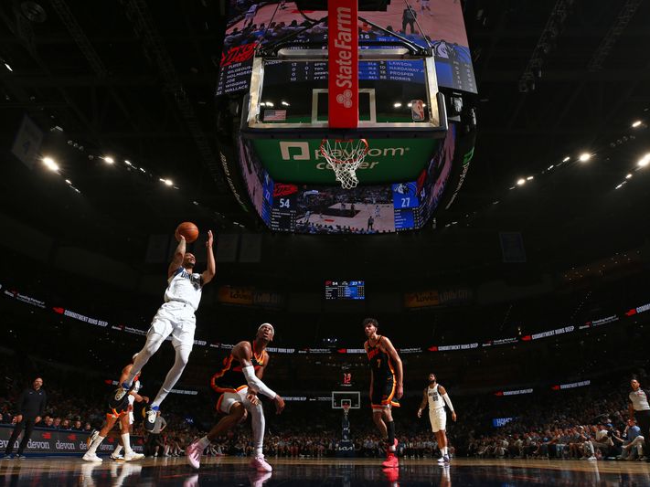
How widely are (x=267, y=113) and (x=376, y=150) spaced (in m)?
3.78

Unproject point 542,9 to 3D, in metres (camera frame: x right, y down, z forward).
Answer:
(5.10, -5.48, 10.61)

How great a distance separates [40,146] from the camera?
48.9 feet

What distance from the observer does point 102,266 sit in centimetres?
2676

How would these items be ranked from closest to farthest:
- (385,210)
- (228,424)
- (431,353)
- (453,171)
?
1. (228,424)
2. (453,171)
3. (385,210)
4. (431,353)

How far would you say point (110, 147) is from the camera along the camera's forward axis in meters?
15.3

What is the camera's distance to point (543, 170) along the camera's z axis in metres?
16.1

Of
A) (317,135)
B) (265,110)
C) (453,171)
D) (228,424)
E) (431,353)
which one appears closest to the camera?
(228,424)

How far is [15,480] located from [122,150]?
46.2 feet

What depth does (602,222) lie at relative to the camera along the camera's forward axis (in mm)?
25071

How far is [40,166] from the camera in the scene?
57.4 ft

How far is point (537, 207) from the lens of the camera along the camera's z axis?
2161 cm

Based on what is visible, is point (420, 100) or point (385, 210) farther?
point (385, 210)

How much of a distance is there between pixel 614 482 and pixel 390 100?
21.3 feet

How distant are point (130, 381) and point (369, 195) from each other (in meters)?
8.29

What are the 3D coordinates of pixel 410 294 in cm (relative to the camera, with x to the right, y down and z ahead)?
(594, 357, 3181)

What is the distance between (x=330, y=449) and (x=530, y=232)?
53.4ft

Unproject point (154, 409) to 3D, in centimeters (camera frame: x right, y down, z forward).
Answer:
(-194, 189, 526)

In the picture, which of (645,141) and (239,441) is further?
(239,441)

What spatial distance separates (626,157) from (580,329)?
39.5ft

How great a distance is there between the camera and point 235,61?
8.44 m

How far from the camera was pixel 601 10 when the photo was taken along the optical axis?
10656 millimetres
